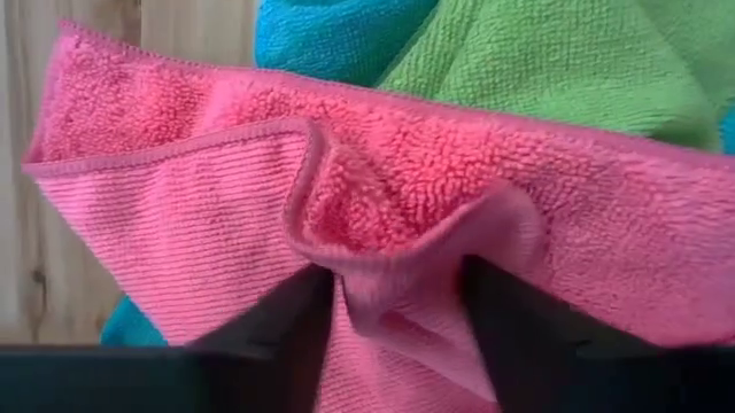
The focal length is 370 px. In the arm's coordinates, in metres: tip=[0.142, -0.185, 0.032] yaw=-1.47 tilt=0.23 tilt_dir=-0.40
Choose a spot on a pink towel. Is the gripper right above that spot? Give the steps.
Pink towel: pixel (379, 218)
Spot straight below the gripper: (404, 274)
Offset right in the image ≈ -0.008 m
Offset up in the image ≈ 0.017 m
Image right, in the arm's axes = (cos(yaw), sin(yaw)) = (cos(-1.47), sin(-1.47)) = (0.101, -0.995)
Image up, in the arm's axes = (-sin(yaw), cos(yaw)) = (0.995, 0.101)
Move = offset right * image right + offset up * image up = -0.008 * (0.101, -0.995) + 0.017 * (0.995, 0.101) = (0.016, 0.010) m
Goal = tip + move = (0.142, -0.185) + (0.016, 0.010) = (0.158, -0.175) m
Distance to move = sqrt(0.016^2 + 0.010^2) = 0.019 m
Lined up (within 0.02 m)? 0.019 < 0.02, so yes
